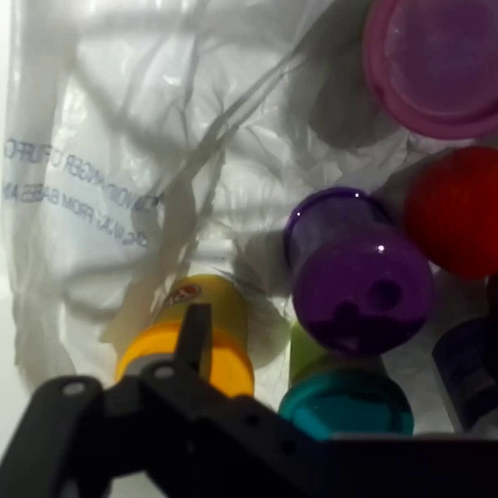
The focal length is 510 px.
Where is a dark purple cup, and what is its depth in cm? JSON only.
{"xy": [360, 268], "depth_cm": 15.4}
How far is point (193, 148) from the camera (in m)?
0.16
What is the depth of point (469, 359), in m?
0.20
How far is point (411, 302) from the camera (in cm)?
15.7
